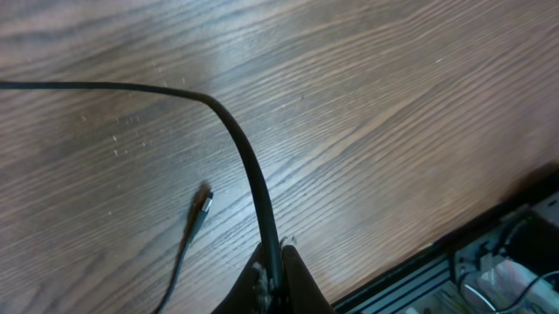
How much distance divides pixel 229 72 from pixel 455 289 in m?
0.40

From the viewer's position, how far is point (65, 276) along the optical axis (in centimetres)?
23.1

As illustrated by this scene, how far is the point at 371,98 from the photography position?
0.849 feet

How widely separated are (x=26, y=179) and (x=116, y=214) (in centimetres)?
6.3

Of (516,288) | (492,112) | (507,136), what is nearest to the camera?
(492,112)

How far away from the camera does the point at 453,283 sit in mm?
371

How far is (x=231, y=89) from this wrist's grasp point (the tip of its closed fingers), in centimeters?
15.4

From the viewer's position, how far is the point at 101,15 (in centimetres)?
17.7

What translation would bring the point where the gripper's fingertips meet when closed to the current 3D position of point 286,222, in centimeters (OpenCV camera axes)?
(0.6, 3.1, 18.4)

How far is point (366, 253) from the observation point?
13.06 inches

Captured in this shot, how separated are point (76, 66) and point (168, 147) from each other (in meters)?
0.08

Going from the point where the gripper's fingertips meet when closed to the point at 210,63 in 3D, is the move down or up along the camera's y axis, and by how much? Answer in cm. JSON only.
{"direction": "up", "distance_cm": 10.3}

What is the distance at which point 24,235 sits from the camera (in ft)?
0.69

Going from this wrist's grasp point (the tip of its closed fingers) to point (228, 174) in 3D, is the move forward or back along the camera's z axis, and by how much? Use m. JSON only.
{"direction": "forward", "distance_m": 0.147}

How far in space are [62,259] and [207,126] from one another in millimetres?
158

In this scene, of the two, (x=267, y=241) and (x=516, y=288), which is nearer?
(x=267, y=241)

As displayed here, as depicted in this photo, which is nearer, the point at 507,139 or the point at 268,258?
the point at 268,258

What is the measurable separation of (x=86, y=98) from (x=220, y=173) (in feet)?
0.36

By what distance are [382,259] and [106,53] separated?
345 millimetres

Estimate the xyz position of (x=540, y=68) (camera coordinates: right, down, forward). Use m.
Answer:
(0.286, -0.098, 0.310)

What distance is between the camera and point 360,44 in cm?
23.7

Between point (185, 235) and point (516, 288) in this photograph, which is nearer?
point (185, 235)

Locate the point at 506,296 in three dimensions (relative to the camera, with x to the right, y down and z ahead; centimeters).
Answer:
(31.5, 19.5, 39.2)

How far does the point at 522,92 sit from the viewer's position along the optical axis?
0.31 meters

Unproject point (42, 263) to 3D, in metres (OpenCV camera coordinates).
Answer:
(-0.187, 0.084, 0.221)

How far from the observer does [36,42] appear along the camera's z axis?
0.565 ft

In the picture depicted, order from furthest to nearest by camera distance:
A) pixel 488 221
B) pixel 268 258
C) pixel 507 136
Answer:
pixel 488 221 → pixel 507 136 → pixel 268 258
